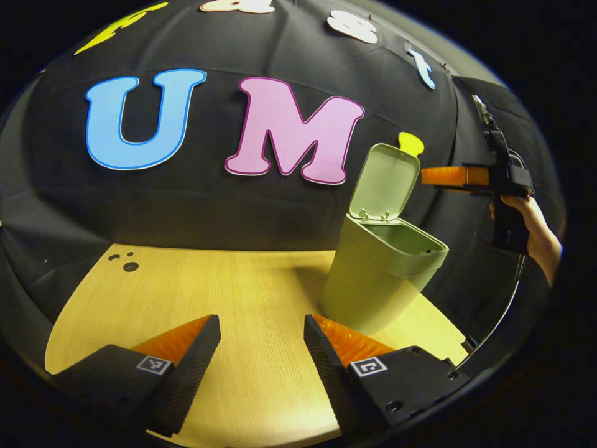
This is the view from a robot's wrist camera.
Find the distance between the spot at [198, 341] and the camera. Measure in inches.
3.4 in
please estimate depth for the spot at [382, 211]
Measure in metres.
0.466 m
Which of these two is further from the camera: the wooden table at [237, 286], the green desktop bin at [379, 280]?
the wooden table
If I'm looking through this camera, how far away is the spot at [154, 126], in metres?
0.308 m
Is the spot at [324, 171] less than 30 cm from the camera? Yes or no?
no
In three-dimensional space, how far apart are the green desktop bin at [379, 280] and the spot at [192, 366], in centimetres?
31.1 cm
